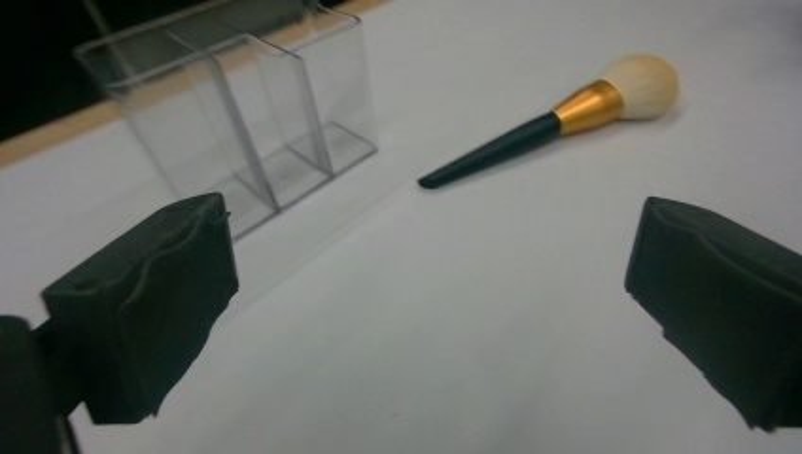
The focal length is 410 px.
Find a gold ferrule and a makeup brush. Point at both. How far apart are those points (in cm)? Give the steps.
Gold ferrule: pixel (591, 108), depth ≈ 26.5 cm
Makeup brush: pixel (632, 93), depth ≈ 26.6 cm
Offset in the image plane ≈ 2.9 cm
Depth offset = 26.6 - 26.5 = 0.1 cm
Total distance = √(offset in the image plane² + depth offset²) = √(2.9² + 0.1²) = 2.9 cm
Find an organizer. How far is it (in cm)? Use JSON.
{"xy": [231, 78], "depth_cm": 18.9}
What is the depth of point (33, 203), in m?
0.280
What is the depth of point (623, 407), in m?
0.153
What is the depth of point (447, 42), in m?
0.400
